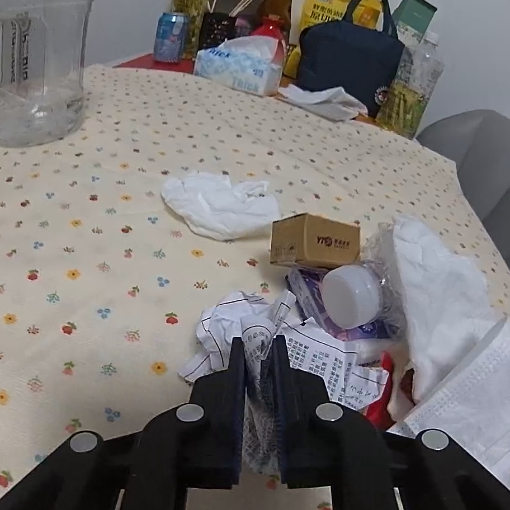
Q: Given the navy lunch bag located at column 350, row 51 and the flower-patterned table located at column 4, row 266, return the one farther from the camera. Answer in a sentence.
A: The navy lunch bag is further away.
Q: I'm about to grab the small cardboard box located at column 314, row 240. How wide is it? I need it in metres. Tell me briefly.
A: roughly 0.029 m
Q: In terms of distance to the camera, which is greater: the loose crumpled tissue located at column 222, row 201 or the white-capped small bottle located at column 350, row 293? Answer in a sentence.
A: The loose crumpled tissue lies farther out.
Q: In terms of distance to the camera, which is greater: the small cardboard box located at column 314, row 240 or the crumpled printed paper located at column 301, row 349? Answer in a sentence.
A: The small cardboard box is further away.
